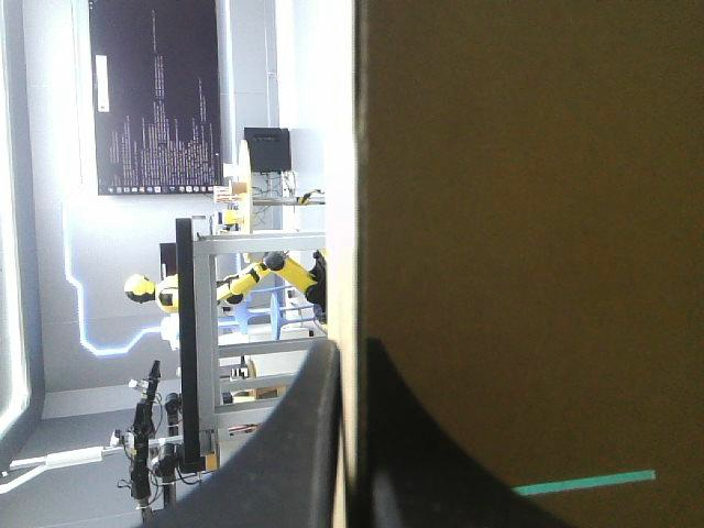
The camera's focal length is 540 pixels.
Measured in 3D, the distance from point (200, 23) to point (197, 113) is 3 ft.
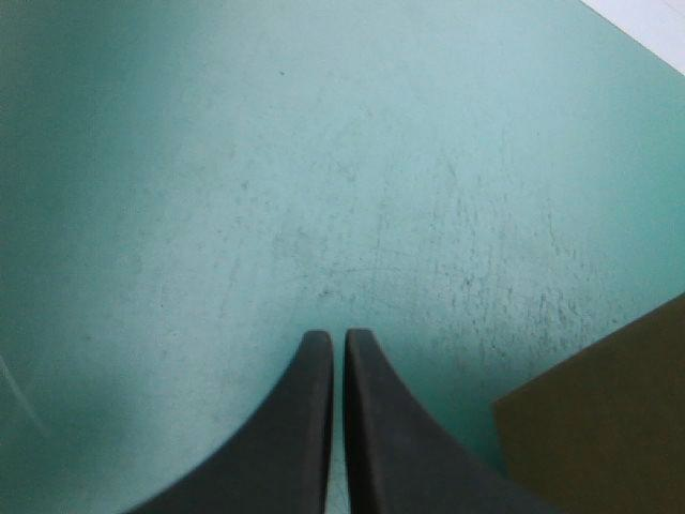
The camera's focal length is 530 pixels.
Measured in 3D, the distance from point (217, 259) to point (518, 111) is 1 ft.
